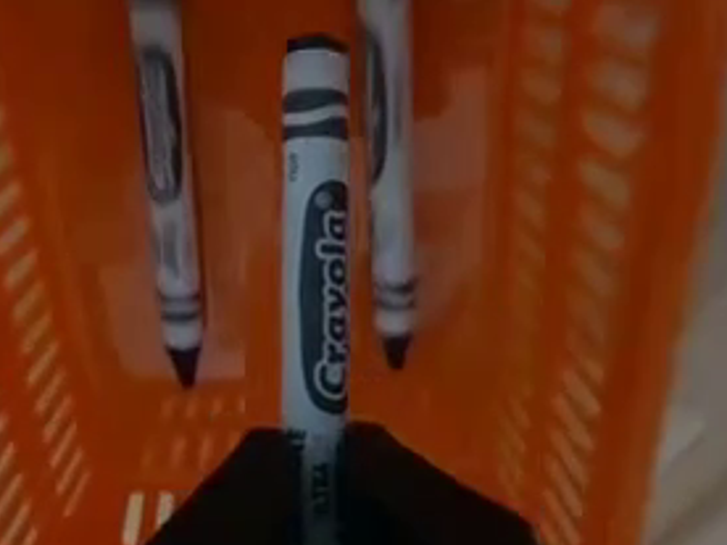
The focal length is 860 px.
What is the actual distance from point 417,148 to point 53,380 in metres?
0.084

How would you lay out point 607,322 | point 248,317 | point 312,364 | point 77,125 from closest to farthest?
point 312,364 → point 607,322 → point 77,125 → point 248,317

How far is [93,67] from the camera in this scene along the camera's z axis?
14.7 cm

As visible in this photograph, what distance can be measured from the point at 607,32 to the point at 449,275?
64 millimetres

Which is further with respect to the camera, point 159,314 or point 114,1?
point 159,314

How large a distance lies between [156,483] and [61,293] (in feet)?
0.171

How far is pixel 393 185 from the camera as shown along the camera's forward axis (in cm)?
15.2

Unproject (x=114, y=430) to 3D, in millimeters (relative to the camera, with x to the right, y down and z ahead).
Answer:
(-56, 35, 183)

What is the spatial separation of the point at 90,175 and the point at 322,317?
7.4 centimetres

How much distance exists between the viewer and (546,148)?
0.141 meters

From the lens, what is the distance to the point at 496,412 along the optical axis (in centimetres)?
17.6

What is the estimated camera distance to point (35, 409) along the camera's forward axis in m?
0.157

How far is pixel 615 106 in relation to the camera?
119 millimetres

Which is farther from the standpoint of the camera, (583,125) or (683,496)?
(683,496)

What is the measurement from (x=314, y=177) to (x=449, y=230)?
0.066 meters

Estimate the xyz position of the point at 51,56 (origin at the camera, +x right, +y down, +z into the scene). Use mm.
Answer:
(-54, -38, 145)

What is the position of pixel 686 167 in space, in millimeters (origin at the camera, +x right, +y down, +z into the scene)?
(37, -12, 107)

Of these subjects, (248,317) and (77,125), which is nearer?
(77,125)

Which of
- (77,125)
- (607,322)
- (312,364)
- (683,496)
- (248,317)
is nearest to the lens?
(312,364)

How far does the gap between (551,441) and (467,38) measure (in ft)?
0.231

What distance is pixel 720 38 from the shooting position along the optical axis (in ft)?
0.328

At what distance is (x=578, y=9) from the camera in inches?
4.93

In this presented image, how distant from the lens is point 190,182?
0.511 ft
